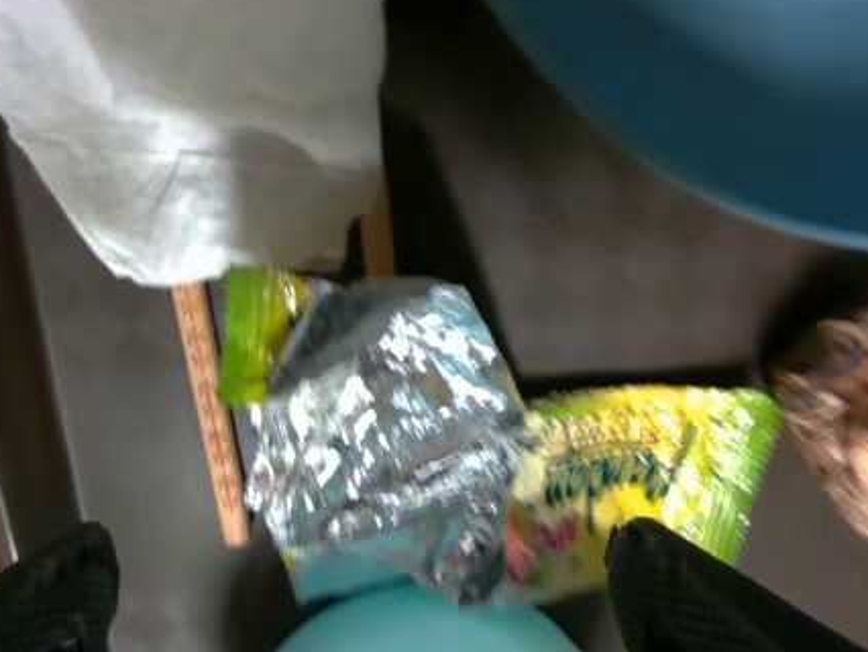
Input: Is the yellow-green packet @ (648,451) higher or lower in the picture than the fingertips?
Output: In the picture, the yellow-green packet @ (648,451) appears higher than the fingertips.
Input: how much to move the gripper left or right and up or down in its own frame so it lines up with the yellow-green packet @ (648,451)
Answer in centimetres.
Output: It's 7.5 centimetres right and 3.4 centimetres down in the gripper's frame.
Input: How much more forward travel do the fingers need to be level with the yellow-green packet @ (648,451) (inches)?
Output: 2.7 inches ahead.
